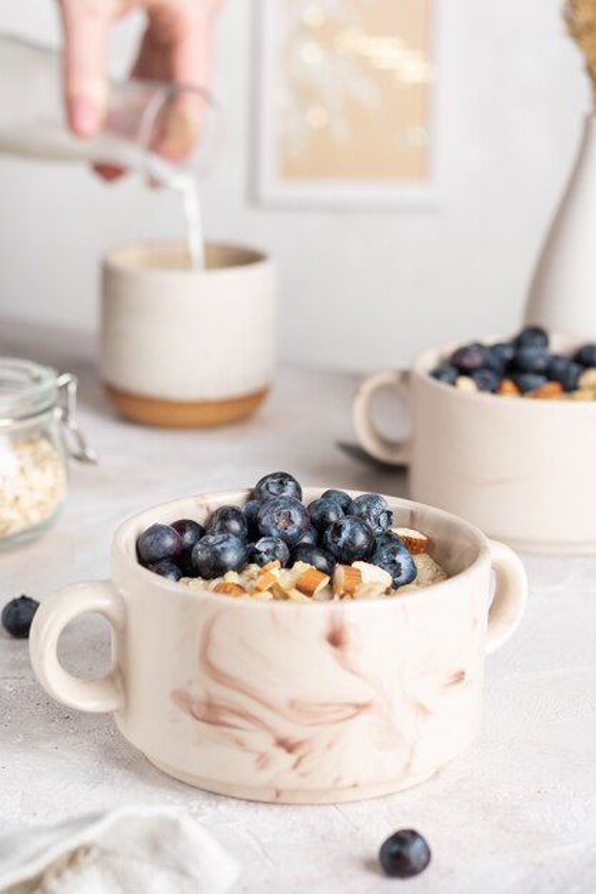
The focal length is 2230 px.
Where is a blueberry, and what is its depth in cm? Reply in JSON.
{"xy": [219, 554], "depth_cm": 71.1}
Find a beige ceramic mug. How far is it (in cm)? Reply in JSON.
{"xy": [292, 669], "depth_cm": 66.4}
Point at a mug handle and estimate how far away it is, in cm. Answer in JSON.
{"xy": [50, 639], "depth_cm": 68.9}
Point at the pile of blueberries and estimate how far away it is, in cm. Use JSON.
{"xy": [280, 534], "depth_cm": 72.8}
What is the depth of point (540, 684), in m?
0.79
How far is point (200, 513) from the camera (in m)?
0.76
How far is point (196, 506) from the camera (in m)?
0.76
